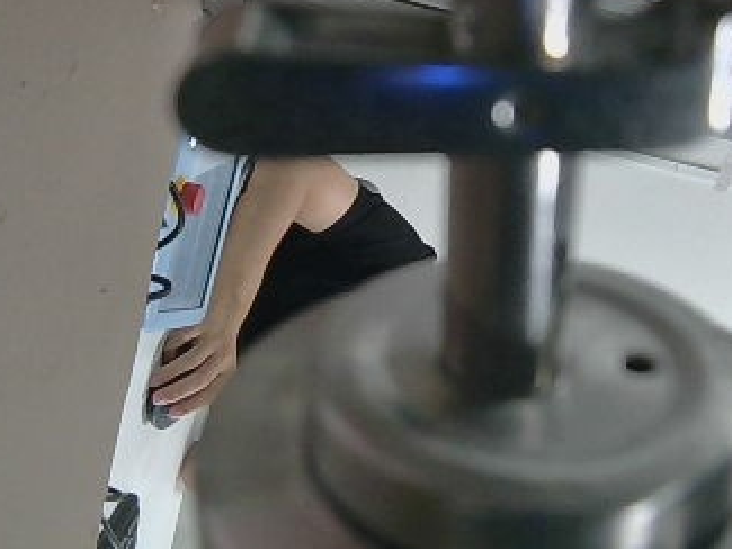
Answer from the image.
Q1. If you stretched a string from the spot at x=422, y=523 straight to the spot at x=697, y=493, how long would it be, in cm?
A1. 3.4 centimeters.

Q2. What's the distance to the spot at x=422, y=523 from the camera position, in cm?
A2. 12.8 centimeters.

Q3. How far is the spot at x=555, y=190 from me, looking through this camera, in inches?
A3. 5.2 inches.

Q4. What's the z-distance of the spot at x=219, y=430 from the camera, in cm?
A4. 15.2 centimeters.

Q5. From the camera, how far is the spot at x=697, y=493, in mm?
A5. 128 millimeters.

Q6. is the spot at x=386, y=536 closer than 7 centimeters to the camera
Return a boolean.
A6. False

